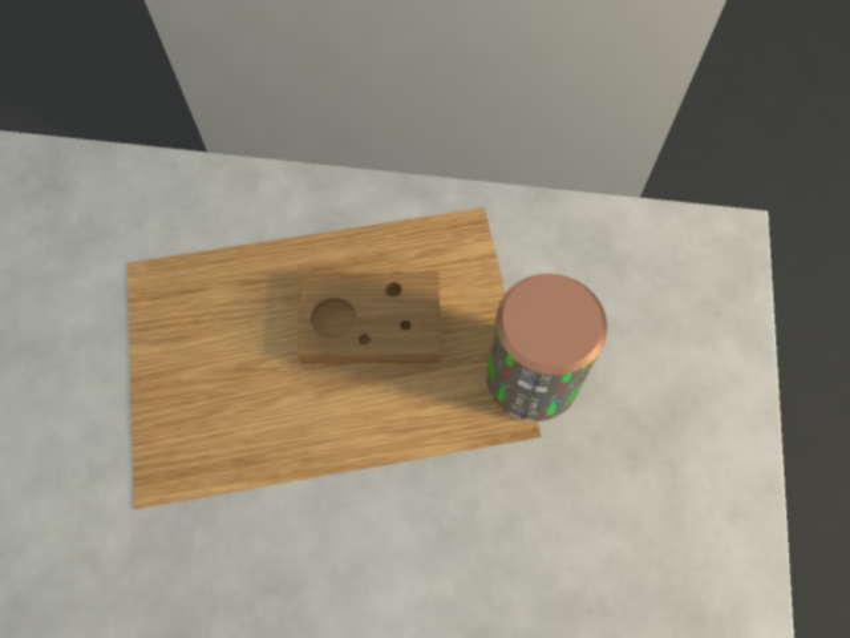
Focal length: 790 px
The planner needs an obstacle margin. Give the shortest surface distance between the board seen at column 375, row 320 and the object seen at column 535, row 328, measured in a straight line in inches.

1.4 inches.

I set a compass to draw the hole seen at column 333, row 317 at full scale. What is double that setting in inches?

1.4 inches.

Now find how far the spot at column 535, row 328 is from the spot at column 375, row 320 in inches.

6.0 inches.

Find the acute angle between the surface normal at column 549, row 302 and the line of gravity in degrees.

0°.

